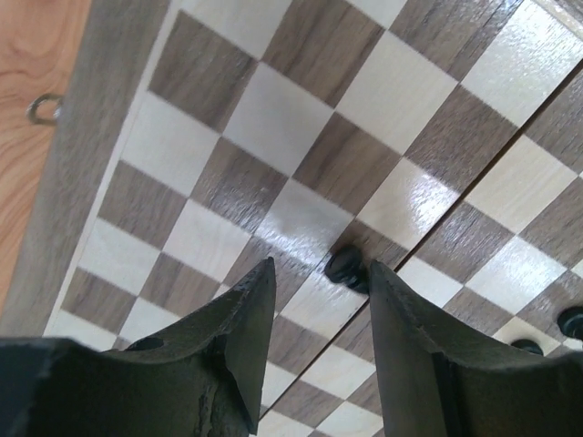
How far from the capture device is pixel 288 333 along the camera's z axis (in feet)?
0.620

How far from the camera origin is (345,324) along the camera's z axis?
181 millimetres

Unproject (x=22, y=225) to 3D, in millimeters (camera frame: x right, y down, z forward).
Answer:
(-137, 4, 213)

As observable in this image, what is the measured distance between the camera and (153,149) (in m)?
0.155

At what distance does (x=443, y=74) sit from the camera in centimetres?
12.7

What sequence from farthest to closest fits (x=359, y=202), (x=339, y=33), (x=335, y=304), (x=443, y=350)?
(x=335, y=304) → (x=359, y=202) → (x=339, y=33) → (x=443, y=350)

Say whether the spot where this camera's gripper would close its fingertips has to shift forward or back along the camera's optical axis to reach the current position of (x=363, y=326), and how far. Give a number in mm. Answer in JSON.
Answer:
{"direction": "forward", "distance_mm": 32}

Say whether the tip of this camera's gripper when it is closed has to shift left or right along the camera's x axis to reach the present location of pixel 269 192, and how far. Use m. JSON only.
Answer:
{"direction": "left", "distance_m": 0.020}

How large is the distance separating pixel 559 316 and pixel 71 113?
0.712 feet

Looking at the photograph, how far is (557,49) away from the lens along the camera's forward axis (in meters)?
0.118

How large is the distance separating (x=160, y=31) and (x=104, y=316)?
0.448ft

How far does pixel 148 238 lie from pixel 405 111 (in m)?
0.118

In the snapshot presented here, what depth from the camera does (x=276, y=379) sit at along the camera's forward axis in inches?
8.05

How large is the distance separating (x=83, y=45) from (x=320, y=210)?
0.332ft

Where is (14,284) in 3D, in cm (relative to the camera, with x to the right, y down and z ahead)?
(-13.2, 3.2, 19.8)

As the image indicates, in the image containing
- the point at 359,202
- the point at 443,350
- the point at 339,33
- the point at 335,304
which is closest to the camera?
the point at 443,350

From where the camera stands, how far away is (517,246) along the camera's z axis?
151mm

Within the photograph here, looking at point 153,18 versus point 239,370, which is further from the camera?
point 153,18

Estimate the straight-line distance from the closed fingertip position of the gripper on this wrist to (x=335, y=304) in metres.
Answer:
0.035

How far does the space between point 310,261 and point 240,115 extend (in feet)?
0.216

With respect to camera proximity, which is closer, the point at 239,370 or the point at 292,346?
the point at 239,370

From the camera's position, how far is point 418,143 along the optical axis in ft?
0.454

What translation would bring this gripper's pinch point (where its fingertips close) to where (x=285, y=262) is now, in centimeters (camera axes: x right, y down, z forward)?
(-1.4, 0.0, 2.1)

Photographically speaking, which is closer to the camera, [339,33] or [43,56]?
[339,33]

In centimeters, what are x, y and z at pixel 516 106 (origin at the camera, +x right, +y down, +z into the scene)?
(7.7, -3.8, 12.7)

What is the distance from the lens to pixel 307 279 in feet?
0.565
